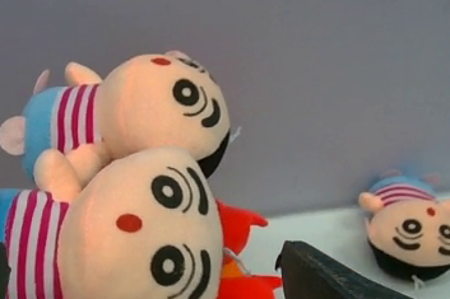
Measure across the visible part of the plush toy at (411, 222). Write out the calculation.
Real size ≈ 16.4 cm
Endpoints: (385, 174), (440, 275)
Size in the image = √((440 - 385)² + (275 - 174)²) = 115 px
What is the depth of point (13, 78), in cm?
52.9
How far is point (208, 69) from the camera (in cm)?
55.6
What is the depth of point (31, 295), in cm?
28.3
